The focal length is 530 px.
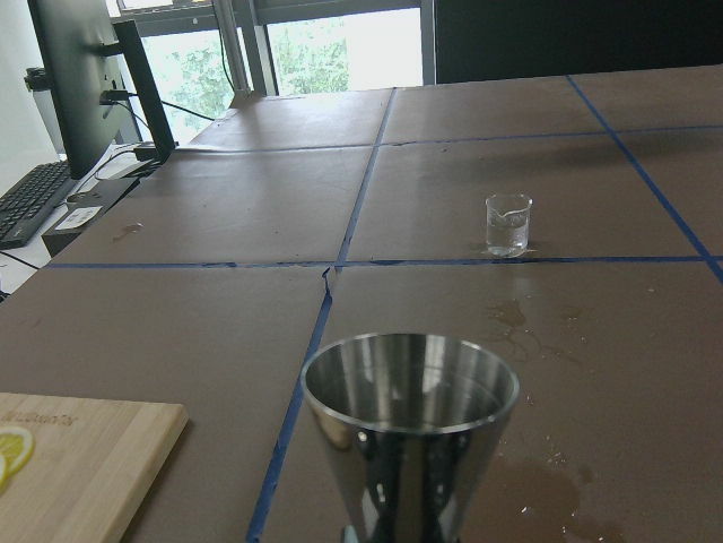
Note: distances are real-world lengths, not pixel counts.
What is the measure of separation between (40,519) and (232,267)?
344mm

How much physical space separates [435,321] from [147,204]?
545 mm

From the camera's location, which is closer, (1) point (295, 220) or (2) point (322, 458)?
(2) point (322, 458)

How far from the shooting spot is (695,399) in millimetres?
401

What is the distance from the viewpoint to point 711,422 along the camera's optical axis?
383 millimetres

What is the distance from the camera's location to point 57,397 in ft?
1.476

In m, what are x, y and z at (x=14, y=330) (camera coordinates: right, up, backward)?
(-0.382, -0.062, -0.575)

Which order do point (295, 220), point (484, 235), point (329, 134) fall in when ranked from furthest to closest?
point (329, 134) → point (295, 220) → point (484, 235)

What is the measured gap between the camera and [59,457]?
394mm

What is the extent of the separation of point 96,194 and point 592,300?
0.886m

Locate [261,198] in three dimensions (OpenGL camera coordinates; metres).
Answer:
(-0.154, 0.116, -0.806)

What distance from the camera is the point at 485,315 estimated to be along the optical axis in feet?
1.689

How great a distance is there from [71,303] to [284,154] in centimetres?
47.5

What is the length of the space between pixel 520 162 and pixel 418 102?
0.409 m

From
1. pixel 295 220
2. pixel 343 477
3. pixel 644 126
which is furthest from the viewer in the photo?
pixel 644 126

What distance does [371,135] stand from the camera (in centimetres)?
100.4

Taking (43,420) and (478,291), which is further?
(478,291)

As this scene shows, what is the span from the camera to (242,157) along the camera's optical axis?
96.8cm

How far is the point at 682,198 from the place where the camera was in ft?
2.190

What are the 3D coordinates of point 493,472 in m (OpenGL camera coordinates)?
(0.092, -0.138, -0.368)

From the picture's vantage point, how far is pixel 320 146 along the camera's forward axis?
38.52 inches

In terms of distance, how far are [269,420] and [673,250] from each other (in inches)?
18.25

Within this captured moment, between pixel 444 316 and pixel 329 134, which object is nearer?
pixel 444 316
